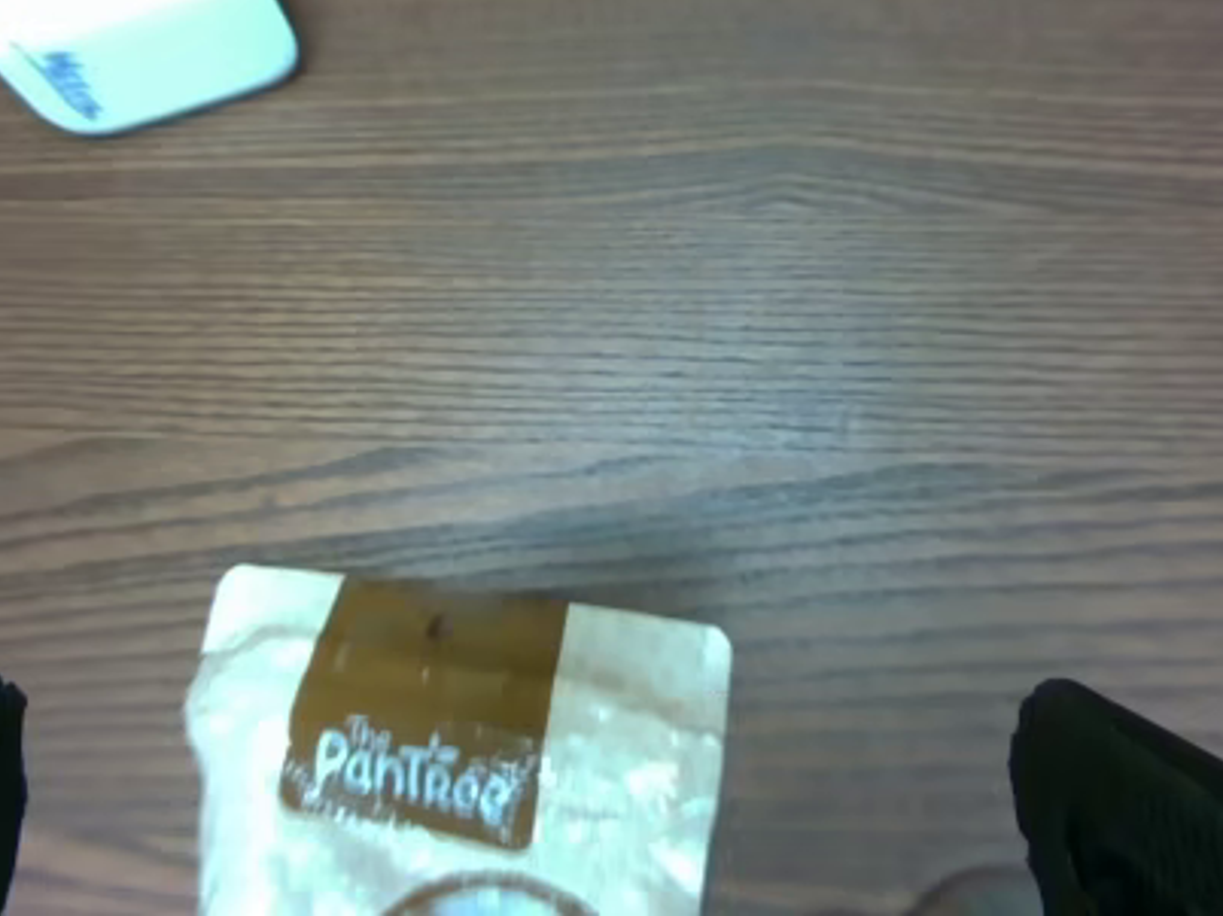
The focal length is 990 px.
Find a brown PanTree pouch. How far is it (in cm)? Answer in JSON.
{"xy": [460, 744], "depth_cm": 25.5}
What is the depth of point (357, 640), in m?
0.272
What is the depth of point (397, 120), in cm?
33.3
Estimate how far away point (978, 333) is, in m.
0.299
